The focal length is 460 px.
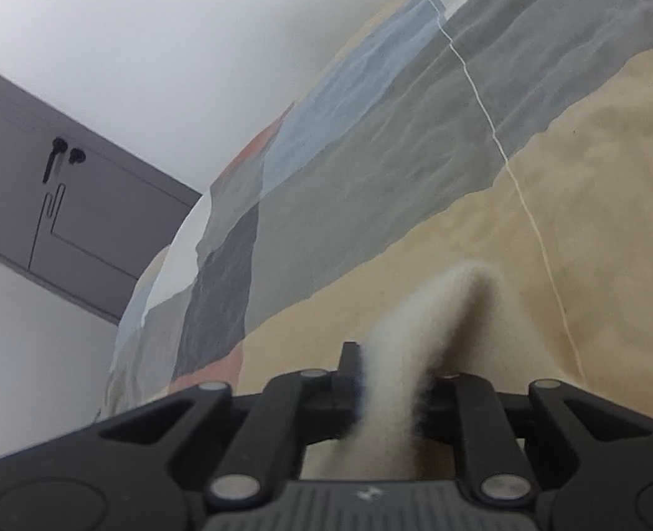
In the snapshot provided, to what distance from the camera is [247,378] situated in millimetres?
341

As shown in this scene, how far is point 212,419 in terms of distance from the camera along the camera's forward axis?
0.272 ft

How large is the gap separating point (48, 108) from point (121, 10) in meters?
0.389

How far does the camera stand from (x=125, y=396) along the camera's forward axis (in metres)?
0.641

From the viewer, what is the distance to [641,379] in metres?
0.119

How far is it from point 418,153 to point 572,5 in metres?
0.135

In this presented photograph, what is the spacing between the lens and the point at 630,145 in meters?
0.153

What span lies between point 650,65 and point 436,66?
0.568ft

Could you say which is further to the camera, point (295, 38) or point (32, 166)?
point (32, 166)

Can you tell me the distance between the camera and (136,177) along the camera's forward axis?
1.235m

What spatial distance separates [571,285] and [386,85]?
0.840 ft

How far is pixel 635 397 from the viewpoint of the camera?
118mm

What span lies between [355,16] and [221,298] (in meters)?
0.688

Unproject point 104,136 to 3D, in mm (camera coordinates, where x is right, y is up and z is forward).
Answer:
(-609, 339, 1125)

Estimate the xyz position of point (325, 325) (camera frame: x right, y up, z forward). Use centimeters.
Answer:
(-0.1, -3.7, 28.5)

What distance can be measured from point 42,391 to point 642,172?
1.915 m

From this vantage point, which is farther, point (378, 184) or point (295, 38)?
point (295, 38)

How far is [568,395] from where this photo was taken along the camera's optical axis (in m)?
0.082

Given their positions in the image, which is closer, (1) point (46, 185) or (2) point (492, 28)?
(2) point (492, 28)

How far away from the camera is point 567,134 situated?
0.185 meters

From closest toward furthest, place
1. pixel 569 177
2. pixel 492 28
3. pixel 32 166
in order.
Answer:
pixel 569 177 < pixel 492 28 < pixel 32 166

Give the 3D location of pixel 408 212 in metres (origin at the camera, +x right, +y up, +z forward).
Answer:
(0.048, 0.031, 0.270)

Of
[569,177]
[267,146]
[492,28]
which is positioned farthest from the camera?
[267,146]
